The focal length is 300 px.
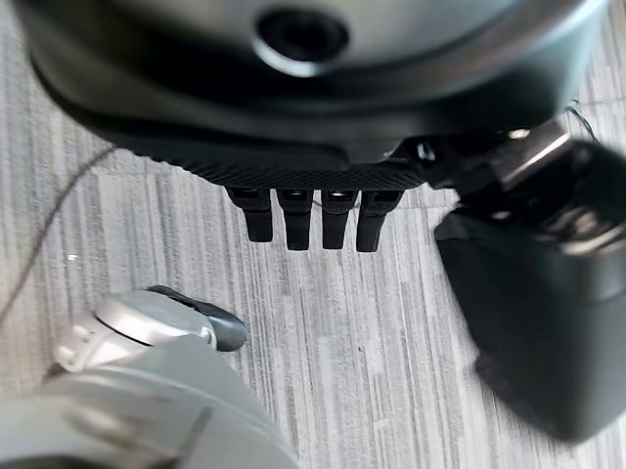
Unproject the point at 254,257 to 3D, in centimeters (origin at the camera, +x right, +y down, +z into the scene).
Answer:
(-14.1, 2.3, 57.8)

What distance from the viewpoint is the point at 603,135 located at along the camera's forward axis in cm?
76.6

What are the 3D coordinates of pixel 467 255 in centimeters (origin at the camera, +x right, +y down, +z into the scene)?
(3.4, 0.2, 7.4)

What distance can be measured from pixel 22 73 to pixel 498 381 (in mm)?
796

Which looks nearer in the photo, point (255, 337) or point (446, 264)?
point (446, 264)

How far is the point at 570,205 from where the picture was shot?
0.059 meters

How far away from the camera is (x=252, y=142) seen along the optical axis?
6.4cm

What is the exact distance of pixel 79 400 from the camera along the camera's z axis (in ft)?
0.595

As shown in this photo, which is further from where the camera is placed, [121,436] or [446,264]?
[121,436]

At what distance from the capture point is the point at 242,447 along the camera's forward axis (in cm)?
20.4

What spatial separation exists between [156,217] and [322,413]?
1.640 feet

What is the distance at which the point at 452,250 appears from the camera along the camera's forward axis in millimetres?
78

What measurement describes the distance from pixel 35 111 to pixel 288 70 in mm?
708

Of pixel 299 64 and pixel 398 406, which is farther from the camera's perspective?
pixel 398 406

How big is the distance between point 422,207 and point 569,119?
0.451m

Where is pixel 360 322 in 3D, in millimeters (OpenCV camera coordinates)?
(70, 164, 635)

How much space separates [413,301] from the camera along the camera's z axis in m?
0.669

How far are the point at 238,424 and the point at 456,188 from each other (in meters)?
0.241

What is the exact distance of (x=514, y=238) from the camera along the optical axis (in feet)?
0.206

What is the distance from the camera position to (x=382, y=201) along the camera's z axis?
0.452ft

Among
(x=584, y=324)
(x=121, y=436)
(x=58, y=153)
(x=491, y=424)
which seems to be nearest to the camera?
(x=584, y=324)

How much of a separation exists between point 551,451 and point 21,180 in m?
1.288

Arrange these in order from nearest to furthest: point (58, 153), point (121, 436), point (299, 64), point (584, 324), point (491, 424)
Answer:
1. point (299, 64)
2. point (584, 324)
3. point (121, 436)
4. point (58, 153)
5. point (491, 424)
